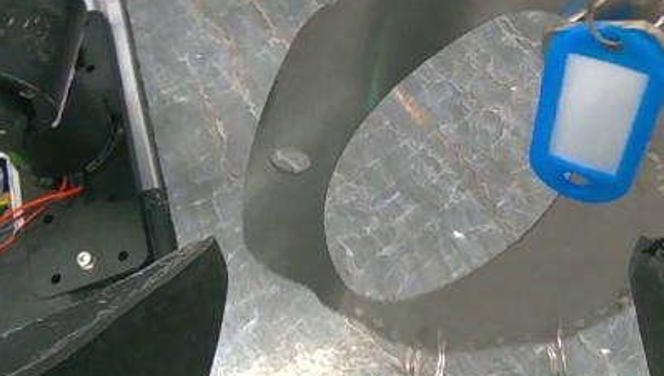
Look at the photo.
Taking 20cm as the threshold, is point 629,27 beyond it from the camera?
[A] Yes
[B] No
B
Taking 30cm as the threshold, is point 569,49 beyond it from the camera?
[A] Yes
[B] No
B
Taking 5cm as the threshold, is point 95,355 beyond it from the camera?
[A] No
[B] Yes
B
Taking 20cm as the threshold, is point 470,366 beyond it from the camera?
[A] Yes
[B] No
A
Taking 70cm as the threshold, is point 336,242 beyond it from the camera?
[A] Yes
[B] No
B
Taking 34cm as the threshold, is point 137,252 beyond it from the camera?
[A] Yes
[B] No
A
